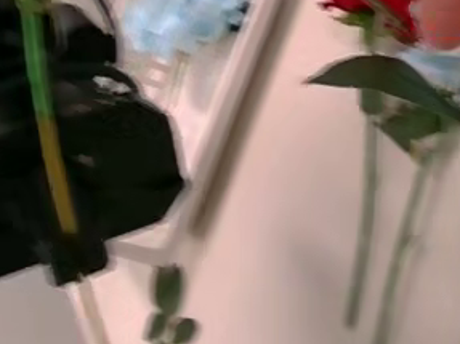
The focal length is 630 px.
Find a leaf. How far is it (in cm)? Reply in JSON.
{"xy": [169, 285], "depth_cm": 71.3}
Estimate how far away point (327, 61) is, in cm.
60.0
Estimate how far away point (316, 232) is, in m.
0.527
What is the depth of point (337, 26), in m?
0.607
